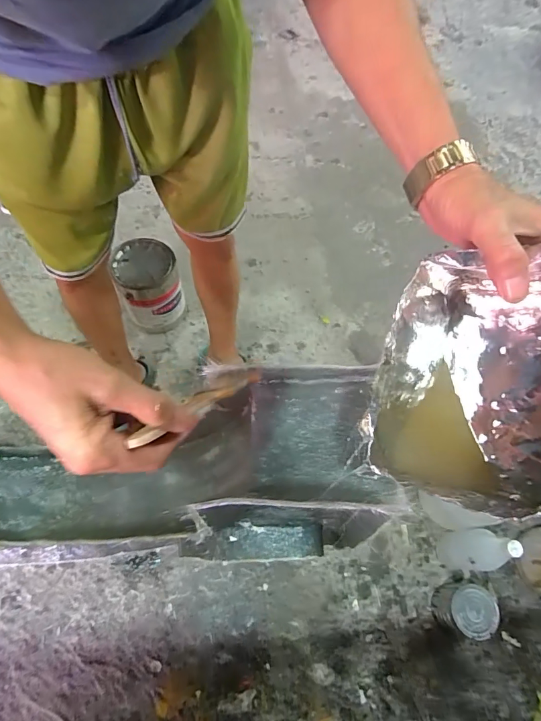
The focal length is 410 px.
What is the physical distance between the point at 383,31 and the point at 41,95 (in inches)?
15.09

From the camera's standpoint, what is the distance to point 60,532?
680 millimetres

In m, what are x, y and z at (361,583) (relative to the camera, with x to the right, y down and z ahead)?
(0.206, 0.503, 0.903)

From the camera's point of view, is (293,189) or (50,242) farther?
(293,189)

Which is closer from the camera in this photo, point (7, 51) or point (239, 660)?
point (7, 51)

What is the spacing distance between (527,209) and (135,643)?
0.980 m

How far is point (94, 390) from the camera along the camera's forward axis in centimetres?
25.8

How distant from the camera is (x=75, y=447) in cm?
25.9

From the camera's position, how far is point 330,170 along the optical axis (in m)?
1.543

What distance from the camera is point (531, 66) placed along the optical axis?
191.1 cm

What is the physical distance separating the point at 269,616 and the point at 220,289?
70.3 centimetres

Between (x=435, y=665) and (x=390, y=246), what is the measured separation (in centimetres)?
116.5

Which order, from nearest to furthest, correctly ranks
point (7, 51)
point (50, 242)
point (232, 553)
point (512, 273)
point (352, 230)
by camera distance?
point (512, 273)
point (7, 51)
point (232, 553)
point (50, 242)
point (352, 230)

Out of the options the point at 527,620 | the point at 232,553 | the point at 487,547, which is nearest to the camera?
the point at 232,553

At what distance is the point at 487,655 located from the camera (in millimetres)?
846

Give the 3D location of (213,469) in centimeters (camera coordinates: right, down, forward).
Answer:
(-8.3, 16.4, 62.0)

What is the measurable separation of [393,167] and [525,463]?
1484 millimetres

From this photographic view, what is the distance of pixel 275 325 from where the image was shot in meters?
1.210

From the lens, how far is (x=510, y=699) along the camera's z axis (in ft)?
2.647

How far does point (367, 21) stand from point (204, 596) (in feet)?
3.183

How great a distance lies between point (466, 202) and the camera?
260mm

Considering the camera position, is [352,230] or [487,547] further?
[352,230]

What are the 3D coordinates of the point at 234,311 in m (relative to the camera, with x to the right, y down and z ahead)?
(-0.080, -0.111, 0.955)
